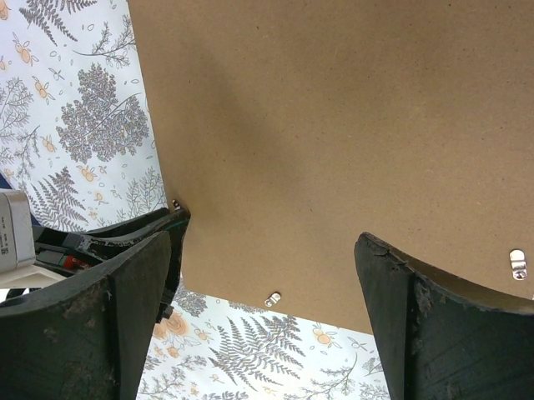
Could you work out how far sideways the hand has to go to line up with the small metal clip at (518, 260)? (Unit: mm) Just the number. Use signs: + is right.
173
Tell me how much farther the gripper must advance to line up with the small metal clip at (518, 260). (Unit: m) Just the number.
0.024
